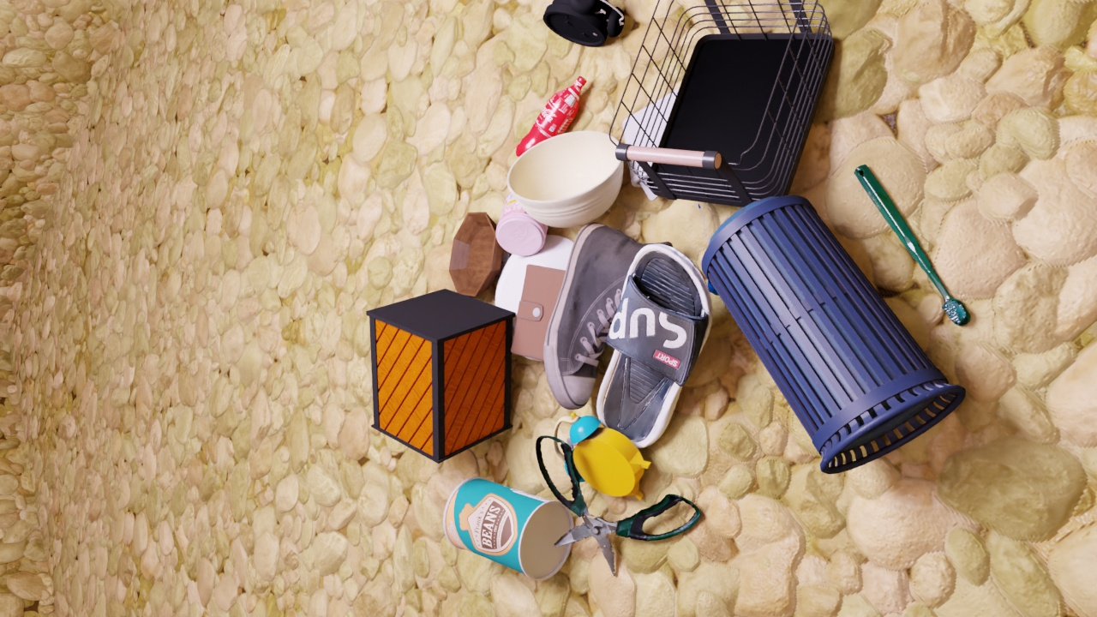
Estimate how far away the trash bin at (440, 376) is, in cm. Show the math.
Edges: (440, 289), (440, 462)
Physical span across the view: about 23.5 cm
Apparent span = 462 - 289 = 173 px
Focal length: about 790 px
Distance from the camera = focal length * physical span / apparent span = 790 * 23.5 / 173 = 107.3 cm
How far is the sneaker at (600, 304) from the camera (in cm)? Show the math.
Edges: (617, 229), (557, 402)
Physical span across the view: about 22.3 cm
Apparent span = sqrt((617 - 557)^2 + (402 - 229)^2) = 183 px
Distance from the camera = focal length * physical span / apparent span = 790 * 22.3 / 183 = 96.3 cm
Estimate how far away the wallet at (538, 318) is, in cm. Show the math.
Edges: (548, 267), (524, 357)
Physical span across the view: about 12.1 cm
Apparent span = sqrt((548 - 524)^2 + (357 - 267)^2) = 93 px
Distance from the camera = focal length * physical span / apparent span = 790 * 12.1 / 93 = 102.8 cm
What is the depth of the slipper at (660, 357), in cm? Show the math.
Edges: (684, 254), (626, 436)
Physical span across the view: about 21.3 cm
Apparent span = sqrt((684 - 626)^2 + (436 - 254)^2) = 191 px
Distance from the camera = focal length * physical span / apparent span = 790 * 21.3 / 191 = 88.1 cm
